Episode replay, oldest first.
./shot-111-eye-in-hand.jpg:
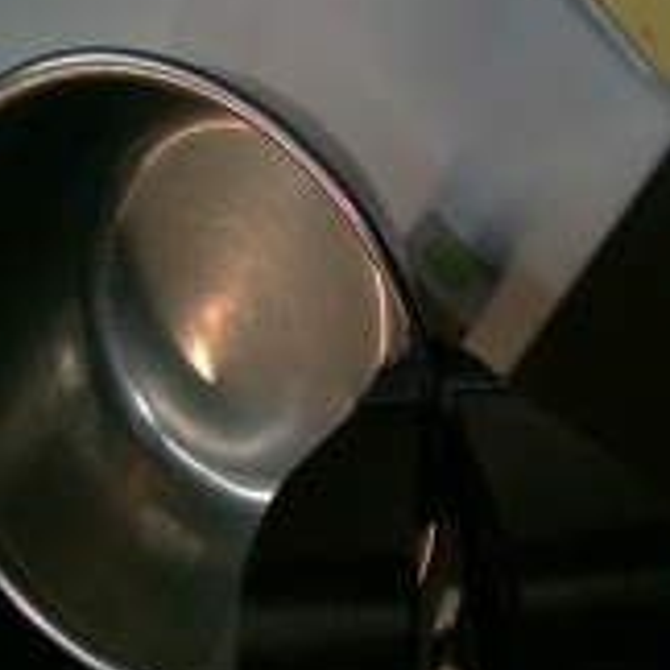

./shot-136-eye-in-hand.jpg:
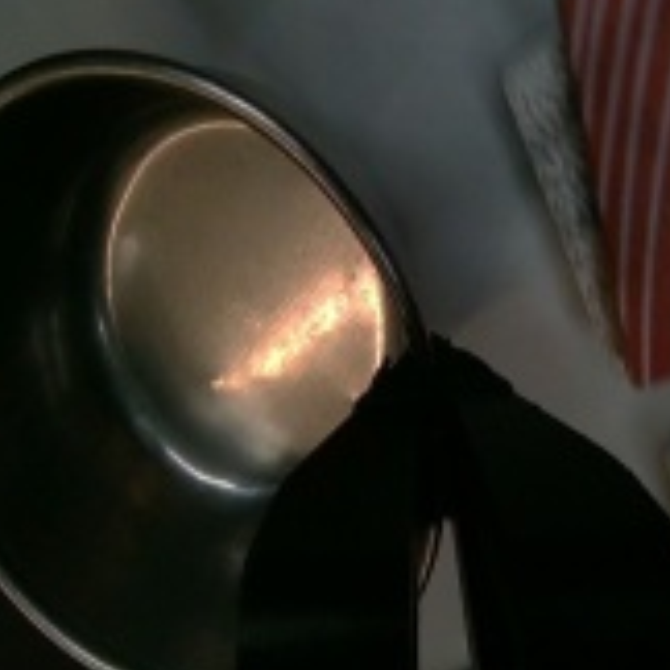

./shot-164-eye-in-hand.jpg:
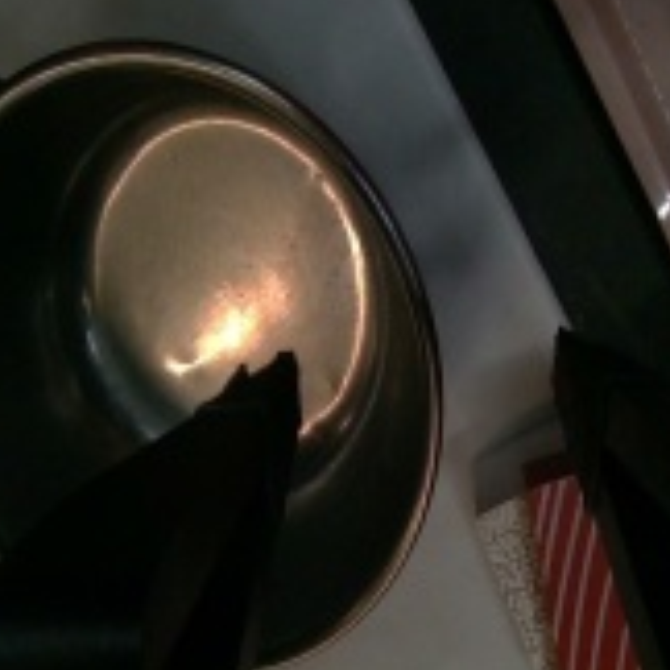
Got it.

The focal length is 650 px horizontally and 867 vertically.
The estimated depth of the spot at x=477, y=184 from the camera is 7.2 inches.
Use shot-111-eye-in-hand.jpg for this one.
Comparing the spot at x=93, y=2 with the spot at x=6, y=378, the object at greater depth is the spot at x=93, y=2.
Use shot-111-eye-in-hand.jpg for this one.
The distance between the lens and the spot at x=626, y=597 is 2.7 inches.
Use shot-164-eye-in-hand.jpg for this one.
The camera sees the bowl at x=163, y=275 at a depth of 7.8 inches.
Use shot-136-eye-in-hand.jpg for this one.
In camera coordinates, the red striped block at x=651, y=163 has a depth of 5.7 inches.
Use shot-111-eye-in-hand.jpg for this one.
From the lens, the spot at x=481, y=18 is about 9.1 inches away.
